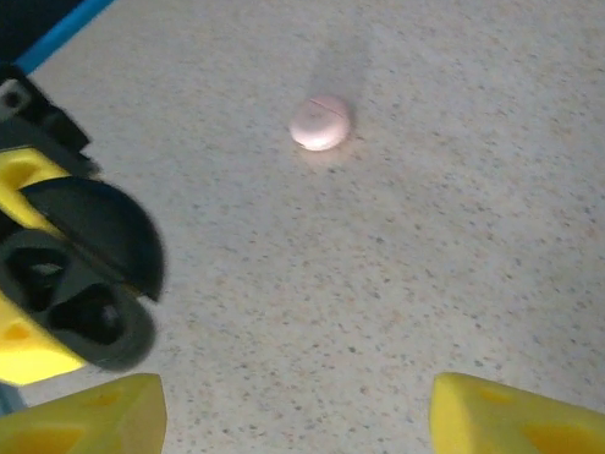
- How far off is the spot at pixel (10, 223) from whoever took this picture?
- 18.1 centimetres
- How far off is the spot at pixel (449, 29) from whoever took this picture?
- 39.6 centimetres
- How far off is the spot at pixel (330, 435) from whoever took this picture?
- 27.0 centimetres
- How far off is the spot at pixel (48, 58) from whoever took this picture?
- 63.2 centimetres
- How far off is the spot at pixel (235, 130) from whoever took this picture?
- 41.9 centimetres
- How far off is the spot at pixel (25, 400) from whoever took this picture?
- 34.9 centimetres
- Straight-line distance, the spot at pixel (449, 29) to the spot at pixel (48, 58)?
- 52.7 centimetres
